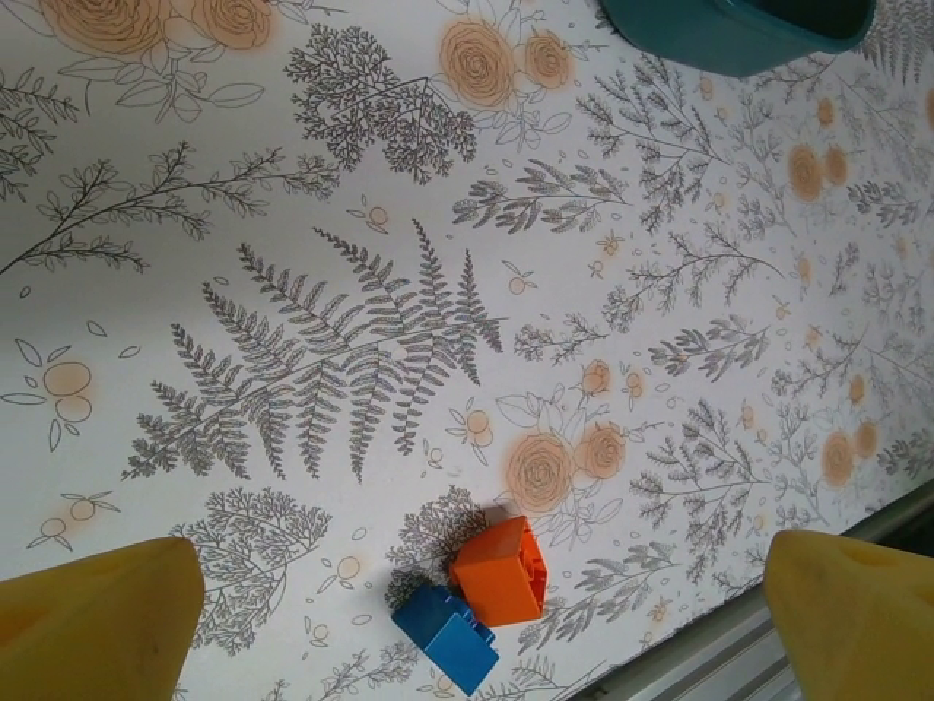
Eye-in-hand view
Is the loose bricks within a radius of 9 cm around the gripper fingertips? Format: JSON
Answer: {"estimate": false}
